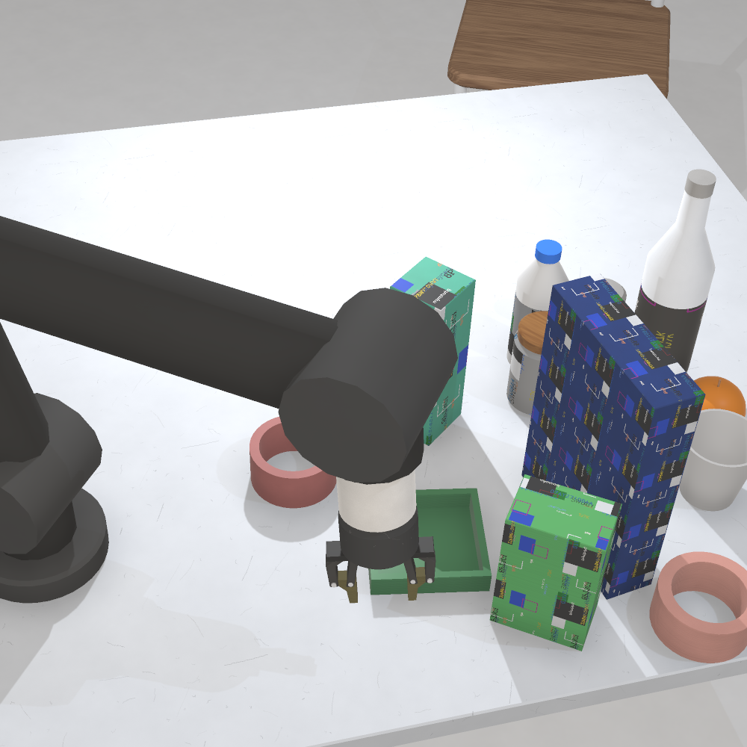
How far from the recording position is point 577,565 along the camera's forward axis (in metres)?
1.21

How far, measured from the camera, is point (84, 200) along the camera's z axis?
1.82 metres

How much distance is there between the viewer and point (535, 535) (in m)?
1.20

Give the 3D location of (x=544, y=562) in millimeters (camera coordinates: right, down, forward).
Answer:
(162, 179, 1222)

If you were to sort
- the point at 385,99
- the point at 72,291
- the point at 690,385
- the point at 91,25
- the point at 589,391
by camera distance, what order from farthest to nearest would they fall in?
the point at 91,25, the point at 385,99, the point at 589,391, the point at 690,385, the point at 72,291

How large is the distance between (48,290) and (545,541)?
1.651 feet

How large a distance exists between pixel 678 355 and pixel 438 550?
1.228ft

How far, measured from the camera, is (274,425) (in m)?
1.44

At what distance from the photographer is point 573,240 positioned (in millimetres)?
1787

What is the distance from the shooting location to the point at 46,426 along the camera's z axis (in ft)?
4.10

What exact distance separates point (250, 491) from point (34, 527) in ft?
0.92

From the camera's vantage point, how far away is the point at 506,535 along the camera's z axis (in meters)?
1.22

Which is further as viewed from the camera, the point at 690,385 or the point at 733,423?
the point at 733,423

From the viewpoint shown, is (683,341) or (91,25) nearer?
(683,341)

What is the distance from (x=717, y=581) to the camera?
1.33 meters

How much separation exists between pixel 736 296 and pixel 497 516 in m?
0.52

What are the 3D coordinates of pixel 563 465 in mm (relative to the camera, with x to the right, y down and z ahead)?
(198, 96, 1350)
